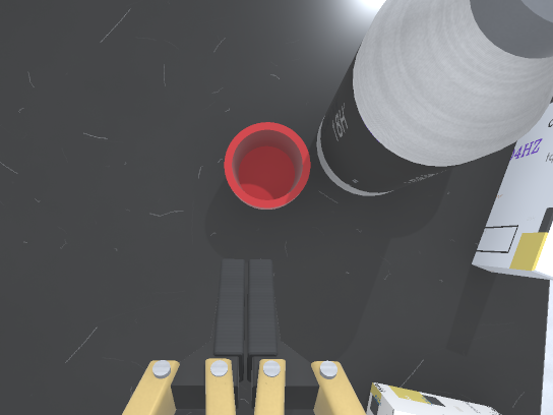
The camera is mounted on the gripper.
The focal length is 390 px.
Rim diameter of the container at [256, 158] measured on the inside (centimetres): 3.6 centimeters
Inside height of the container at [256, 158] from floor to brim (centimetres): 2.8 centimeters
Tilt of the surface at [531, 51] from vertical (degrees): 0 deg
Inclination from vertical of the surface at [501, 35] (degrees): 0 deg
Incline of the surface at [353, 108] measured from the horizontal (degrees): 90 deg
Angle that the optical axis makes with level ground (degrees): 85 deg
